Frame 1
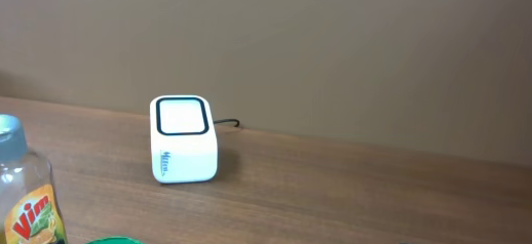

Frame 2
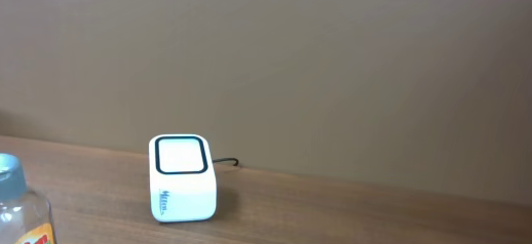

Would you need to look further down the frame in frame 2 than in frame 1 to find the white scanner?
Yes.
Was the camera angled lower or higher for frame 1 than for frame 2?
Lower.
